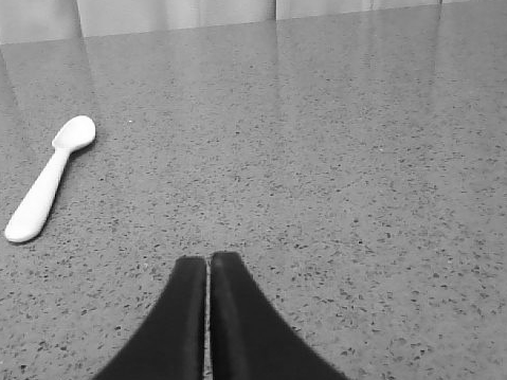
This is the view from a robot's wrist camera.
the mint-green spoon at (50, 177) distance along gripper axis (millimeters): 233
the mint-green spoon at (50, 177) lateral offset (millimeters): left by 101
